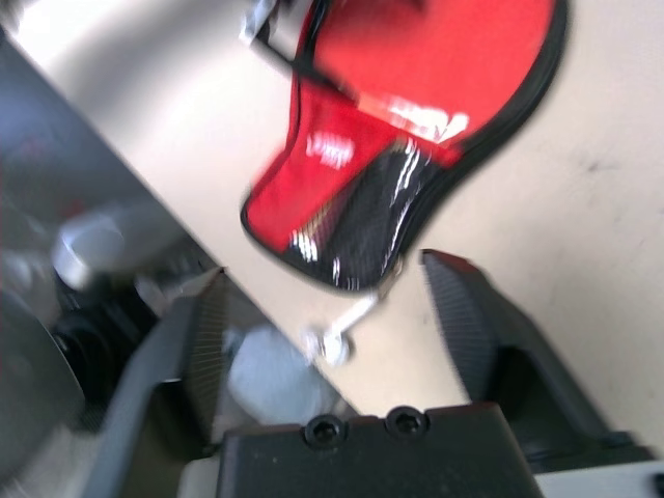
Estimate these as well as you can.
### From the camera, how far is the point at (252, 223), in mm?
334

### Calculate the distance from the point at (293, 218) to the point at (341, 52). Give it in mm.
137

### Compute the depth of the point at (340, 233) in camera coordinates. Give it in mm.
316

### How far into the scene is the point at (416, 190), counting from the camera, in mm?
298

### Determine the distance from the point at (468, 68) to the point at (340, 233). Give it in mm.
151

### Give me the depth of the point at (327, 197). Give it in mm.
319

